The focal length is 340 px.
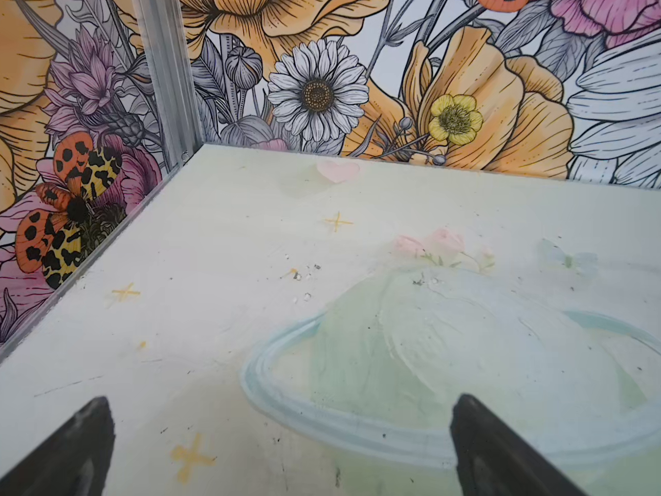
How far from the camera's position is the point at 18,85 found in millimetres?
241

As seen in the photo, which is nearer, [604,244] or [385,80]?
[604,244]

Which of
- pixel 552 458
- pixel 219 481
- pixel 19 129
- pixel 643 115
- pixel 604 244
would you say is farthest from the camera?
pixel 643 115

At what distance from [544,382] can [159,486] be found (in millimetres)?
230

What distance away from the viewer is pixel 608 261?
0.32 m

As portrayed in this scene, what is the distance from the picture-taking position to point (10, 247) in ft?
0.85

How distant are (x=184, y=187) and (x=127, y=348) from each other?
197mm

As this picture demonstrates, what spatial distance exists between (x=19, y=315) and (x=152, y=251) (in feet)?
0.42

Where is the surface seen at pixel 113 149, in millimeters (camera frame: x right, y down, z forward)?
(-247, -104, 355)

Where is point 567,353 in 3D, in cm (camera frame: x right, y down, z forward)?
(15.2, 6.3, 25.5)

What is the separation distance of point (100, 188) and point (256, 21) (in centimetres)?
25.6

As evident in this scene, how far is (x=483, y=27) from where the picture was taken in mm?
367

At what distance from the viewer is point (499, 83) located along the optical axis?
15.64 inches

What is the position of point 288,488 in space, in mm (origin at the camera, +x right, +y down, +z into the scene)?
(-23, 114, 183)

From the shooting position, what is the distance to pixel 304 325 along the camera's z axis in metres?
0.25

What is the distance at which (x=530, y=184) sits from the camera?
16.03 inches

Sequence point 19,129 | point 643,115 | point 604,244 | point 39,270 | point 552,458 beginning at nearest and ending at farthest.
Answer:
point 552,458 → point 19,129 → point 39,270 → point 604,244 → point 643,115

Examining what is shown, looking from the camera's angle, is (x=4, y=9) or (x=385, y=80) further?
(x=385, y=80)

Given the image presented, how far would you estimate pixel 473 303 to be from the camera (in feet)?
0.92

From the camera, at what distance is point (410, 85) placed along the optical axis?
411mm

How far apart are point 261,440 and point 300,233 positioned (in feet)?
0.56

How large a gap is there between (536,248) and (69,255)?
17.42 inches

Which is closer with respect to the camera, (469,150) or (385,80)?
(385,80)
